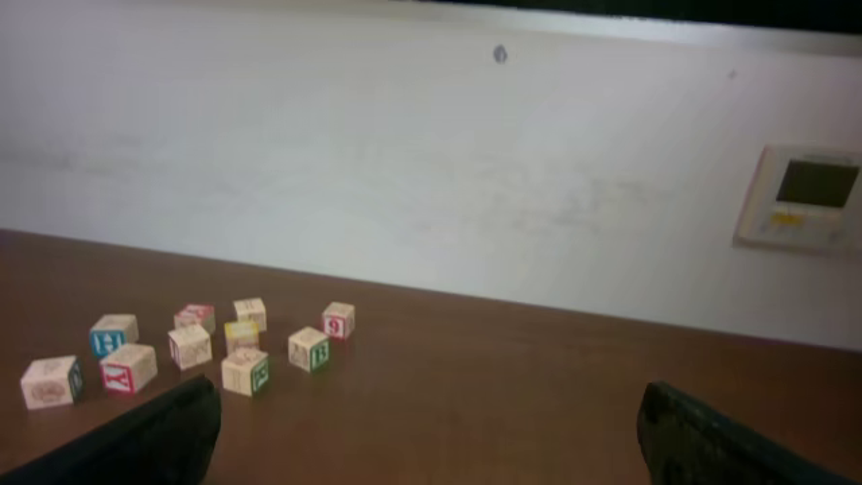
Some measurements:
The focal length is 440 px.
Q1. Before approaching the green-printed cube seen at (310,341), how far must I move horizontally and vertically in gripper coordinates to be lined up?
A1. To line the gripper up with the green-printed cube seen at (310,341) in its own frame, it should move 121 millimetres to the left and 206 millimetres down.

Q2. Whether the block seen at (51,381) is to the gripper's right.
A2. no

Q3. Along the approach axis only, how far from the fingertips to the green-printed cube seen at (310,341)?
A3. The gripper's remaining advance to be level with the green-printed cube seen at (310,341) is 290 millimetres.

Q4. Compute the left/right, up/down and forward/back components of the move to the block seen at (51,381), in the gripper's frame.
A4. In the end effector's own frame, reaching the block seen at (51,381) takes a move of 315 millimetres to the left, 186 millimetres down and 206 millimetres forward.

